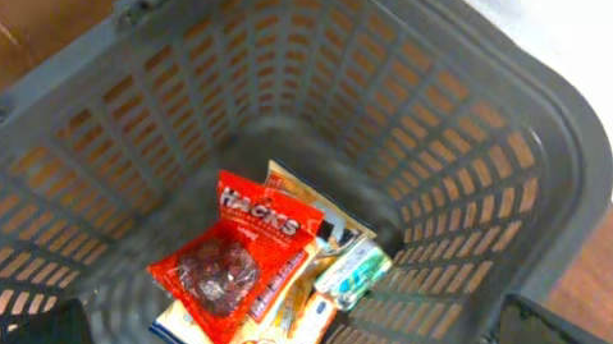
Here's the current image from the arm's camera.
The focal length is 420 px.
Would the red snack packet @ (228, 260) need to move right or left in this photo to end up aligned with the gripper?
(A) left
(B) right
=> B
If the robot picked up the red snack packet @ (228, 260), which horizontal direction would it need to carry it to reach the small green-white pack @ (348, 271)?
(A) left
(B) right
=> B
